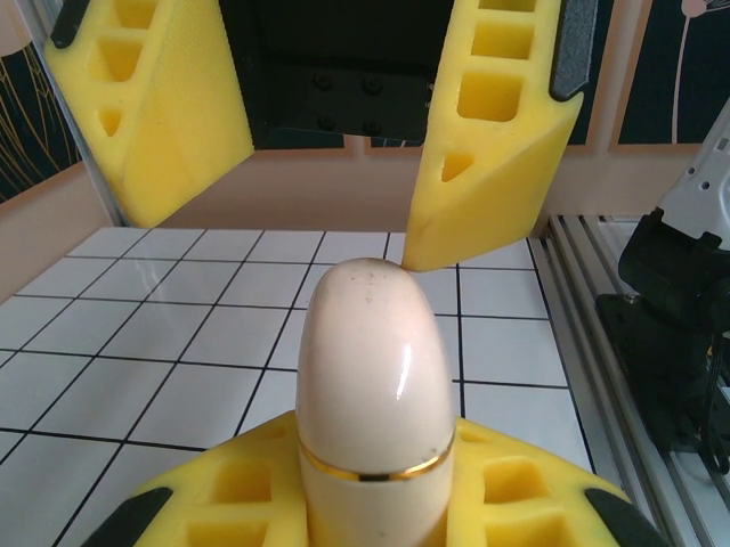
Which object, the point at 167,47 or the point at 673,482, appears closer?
the point at 167,47

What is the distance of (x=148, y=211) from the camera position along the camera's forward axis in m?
0.091

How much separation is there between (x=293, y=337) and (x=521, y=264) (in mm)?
313

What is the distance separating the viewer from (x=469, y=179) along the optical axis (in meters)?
0.076

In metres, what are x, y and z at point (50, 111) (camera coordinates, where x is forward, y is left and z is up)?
(0.667, 0.467, 0.247)

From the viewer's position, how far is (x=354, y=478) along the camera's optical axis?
0.202 ft

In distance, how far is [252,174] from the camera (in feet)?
2.441

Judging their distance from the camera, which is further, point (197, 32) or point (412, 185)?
point (412, 185)

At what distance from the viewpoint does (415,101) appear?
0.457 ft

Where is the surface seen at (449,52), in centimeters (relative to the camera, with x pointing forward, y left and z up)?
(8.3, -1.6, 4.1)

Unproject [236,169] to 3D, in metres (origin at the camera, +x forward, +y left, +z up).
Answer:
(0.744, 0.208, 0.177)

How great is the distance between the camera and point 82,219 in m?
0.734

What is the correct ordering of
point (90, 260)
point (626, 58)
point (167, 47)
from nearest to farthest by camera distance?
point (167, 47), point (626, 58), point (90, 260)

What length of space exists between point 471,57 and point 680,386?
435 millimetres

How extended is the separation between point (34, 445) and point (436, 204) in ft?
1.588

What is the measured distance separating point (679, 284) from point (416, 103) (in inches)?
12.46

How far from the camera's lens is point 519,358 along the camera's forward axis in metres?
0.457

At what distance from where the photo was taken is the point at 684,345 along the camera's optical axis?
1.276 feet

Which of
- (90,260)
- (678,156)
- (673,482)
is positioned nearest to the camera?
(673,482)

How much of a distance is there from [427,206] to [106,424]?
454 millimetres

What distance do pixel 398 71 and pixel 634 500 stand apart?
0.361 metres

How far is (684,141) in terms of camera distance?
2.013 ft
